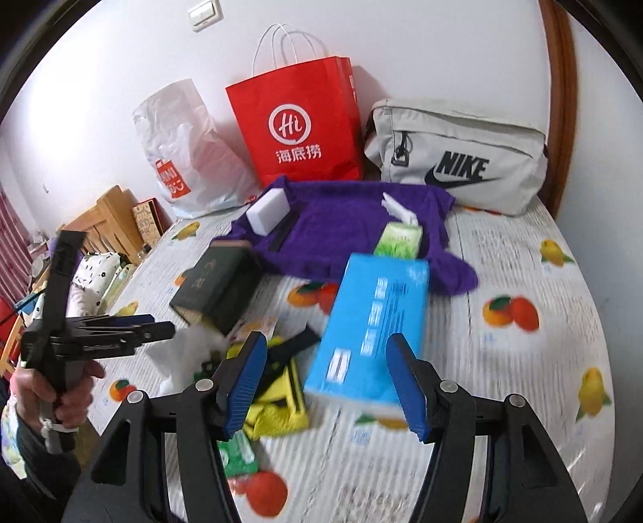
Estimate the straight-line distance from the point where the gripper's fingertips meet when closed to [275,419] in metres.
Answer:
0.12

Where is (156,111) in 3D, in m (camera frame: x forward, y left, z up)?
(0.318, 0.334, 0.317)

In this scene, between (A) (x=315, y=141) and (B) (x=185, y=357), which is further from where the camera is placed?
(A) (x=315, y=141)

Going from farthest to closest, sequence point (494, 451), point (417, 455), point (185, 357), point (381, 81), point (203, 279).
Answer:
point (381, 81) → point (203, 279) → point (185, 357) → point (417, 455) → point (494, 451)

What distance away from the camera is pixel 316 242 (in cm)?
38.3

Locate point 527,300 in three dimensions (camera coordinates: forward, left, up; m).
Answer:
(0.240, -0.259, -0.034)

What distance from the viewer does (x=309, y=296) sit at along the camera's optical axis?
12.57 inches

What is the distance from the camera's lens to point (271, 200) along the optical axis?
1.348 feet

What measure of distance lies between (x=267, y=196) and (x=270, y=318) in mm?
234

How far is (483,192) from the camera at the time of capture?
1.142ft

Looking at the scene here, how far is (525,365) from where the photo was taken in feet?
0.62

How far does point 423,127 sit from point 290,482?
20.12 inches

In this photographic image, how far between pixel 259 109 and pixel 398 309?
437 millimetres

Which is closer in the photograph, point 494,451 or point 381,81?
point 494,451

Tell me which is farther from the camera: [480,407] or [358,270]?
[358,270]

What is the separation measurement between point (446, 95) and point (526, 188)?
0.855ft

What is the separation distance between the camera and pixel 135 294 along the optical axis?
40.3cm

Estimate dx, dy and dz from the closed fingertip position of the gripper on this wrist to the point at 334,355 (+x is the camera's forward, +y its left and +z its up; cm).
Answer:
(6.6, -0.5, -3.0)

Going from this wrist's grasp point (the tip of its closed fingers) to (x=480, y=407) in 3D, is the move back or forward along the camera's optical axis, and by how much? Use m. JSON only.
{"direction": "back", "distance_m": 0.065}

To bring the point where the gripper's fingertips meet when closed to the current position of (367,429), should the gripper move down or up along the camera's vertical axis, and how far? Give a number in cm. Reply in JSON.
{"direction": "down", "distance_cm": 10.6}

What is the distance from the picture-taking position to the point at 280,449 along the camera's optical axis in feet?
0.63

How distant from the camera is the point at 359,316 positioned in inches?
8.46

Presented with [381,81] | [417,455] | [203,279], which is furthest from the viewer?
[381,81]

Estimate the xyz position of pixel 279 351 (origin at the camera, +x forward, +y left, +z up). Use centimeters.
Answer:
(24.1, 4.8, -7.9)

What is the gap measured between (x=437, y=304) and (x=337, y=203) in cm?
27.1

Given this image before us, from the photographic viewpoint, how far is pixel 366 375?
17.7 cm

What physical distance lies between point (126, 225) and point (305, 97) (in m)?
0.90
